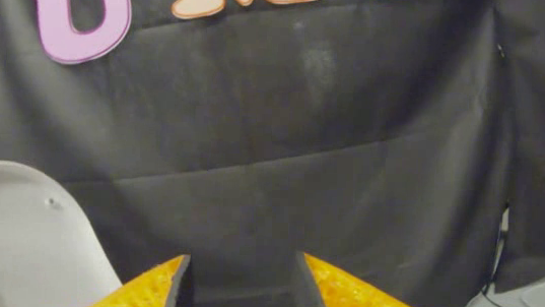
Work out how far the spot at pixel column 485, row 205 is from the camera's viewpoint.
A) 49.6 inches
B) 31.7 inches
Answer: B)
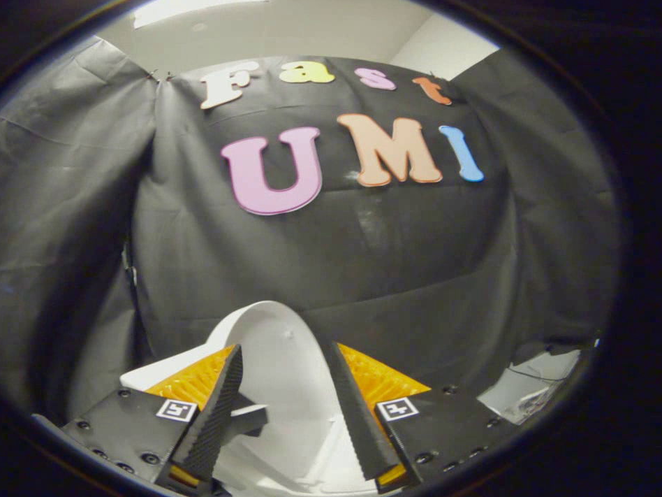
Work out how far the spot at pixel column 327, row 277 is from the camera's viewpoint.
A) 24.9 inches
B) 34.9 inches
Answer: A)
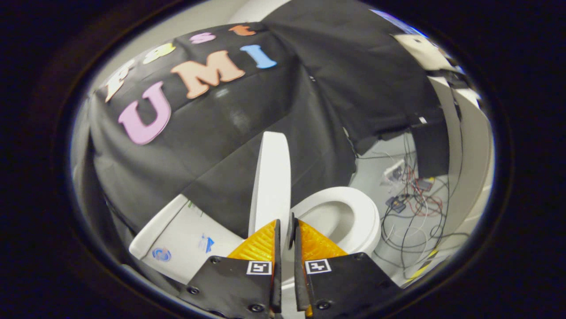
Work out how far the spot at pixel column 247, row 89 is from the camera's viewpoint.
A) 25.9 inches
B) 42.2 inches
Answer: A)
